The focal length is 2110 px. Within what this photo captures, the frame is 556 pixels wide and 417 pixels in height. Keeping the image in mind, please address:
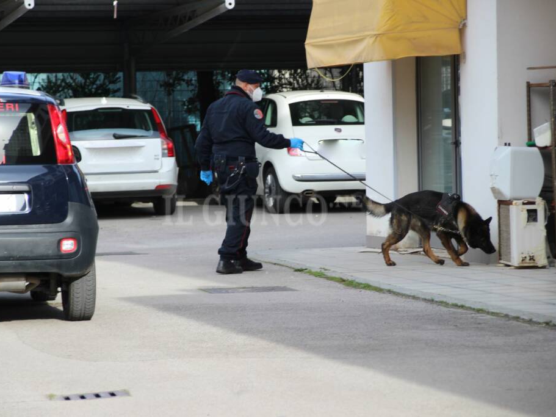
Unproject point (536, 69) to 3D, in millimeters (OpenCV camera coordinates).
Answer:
(2448, -1314, 20062)

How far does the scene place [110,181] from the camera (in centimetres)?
3172

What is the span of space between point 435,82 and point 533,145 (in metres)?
3.63

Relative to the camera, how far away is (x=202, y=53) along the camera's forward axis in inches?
1977

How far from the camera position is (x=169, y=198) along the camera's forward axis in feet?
112

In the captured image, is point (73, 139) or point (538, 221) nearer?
point (538, 221)

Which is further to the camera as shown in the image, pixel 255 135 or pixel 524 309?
pixel 255 135

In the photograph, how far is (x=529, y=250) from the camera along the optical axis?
19530 mm

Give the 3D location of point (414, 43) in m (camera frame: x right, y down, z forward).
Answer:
(1.31, -1.59, 20.37)

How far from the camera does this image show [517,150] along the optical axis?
19529mm

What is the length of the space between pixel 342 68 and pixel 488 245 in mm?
31926

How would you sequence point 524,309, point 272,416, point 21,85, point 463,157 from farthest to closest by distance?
point 463,157 > point 21,85 > point 524,309 > point 272,416

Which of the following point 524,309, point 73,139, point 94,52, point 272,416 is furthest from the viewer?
point 94,52

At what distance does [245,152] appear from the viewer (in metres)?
20.0

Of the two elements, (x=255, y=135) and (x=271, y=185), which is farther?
(x=271, y=185)

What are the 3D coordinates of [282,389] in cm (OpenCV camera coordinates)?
(2, 89, 1043)

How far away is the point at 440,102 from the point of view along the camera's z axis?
23.2 meters

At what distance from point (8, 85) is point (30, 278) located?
398 centimetres

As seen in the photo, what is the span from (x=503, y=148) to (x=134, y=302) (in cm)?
472

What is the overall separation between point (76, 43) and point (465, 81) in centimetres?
2875

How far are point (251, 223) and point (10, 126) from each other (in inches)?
647

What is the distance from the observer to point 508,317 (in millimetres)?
14306

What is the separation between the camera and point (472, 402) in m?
9.80
